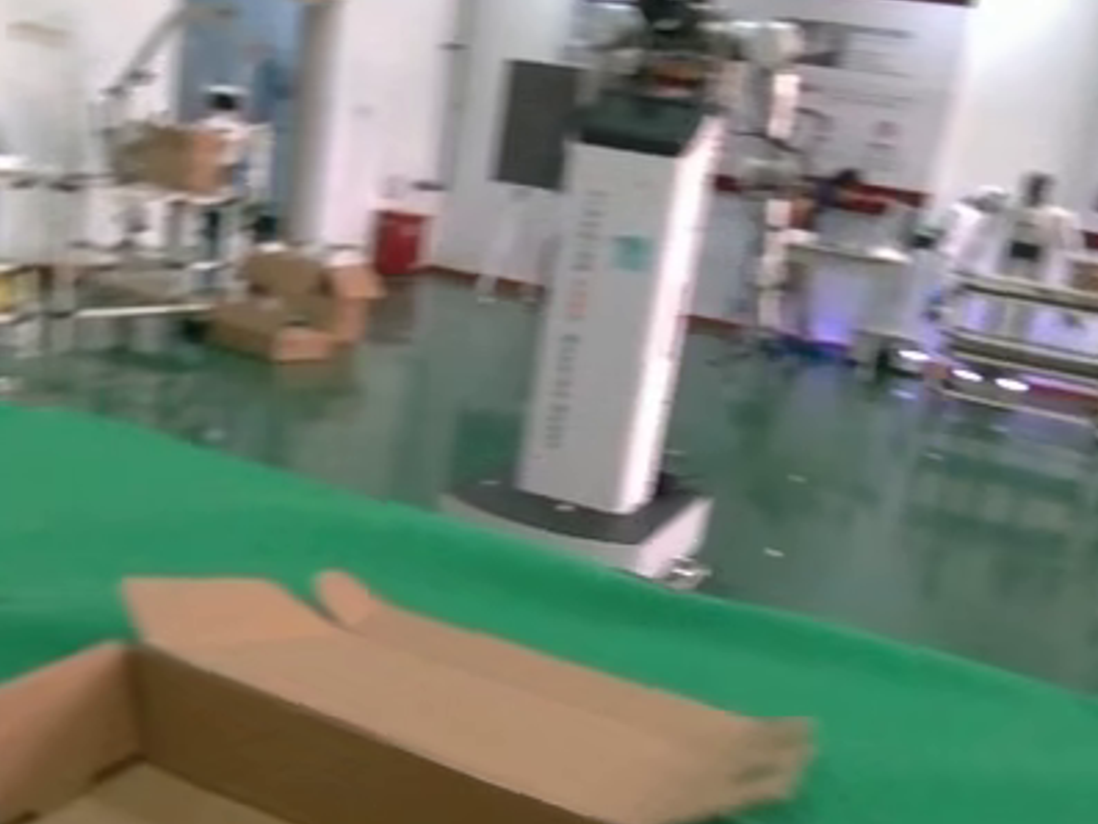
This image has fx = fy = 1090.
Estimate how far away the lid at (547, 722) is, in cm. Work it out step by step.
Real size ≈ 31.0 cm
Endpoints: (125, 588), (781, 796)
Size in the image = √((781 − 125)² + (796 − 588)²) = 688 px
Depth = focal length × real size / size in the image = 1090 × 31.0 / 688 = 49.1 cm
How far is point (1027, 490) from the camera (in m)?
4.588
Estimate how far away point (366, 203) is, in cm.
697.0
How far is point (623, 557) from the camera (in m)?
2.447
